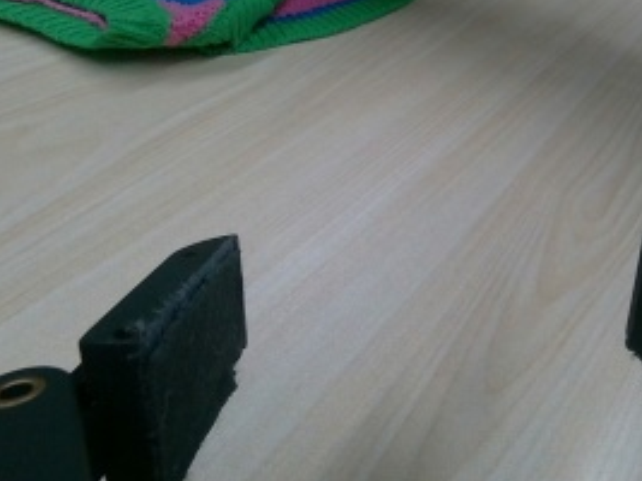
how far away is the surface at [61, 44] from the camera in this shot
24.7cm.
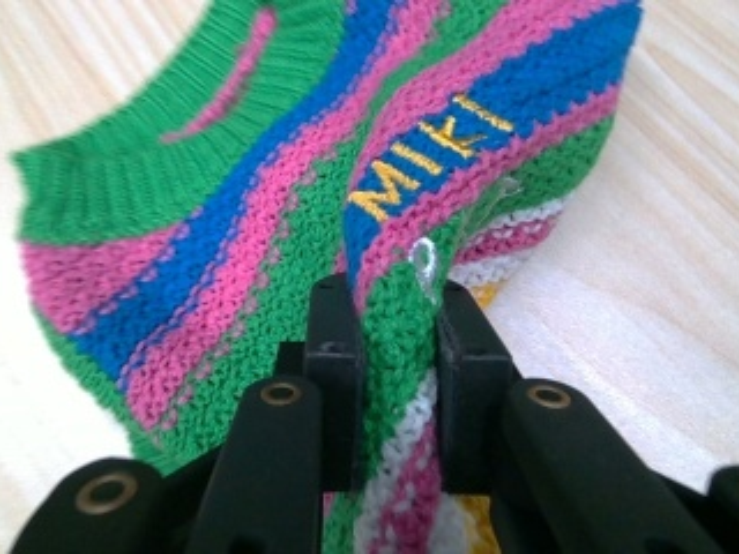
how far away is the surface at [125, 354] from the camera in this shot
9.6cm.
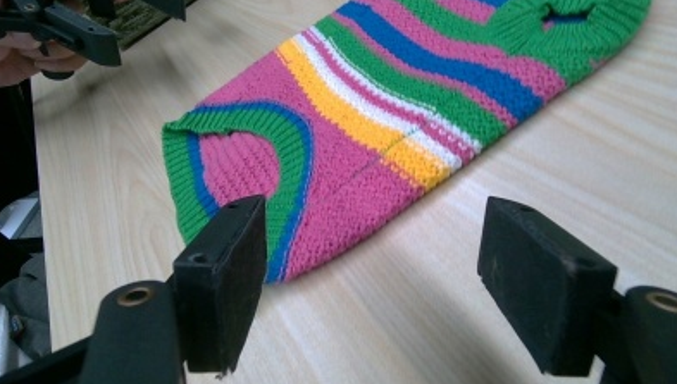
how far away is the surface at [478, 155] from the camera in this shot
16.3cm.
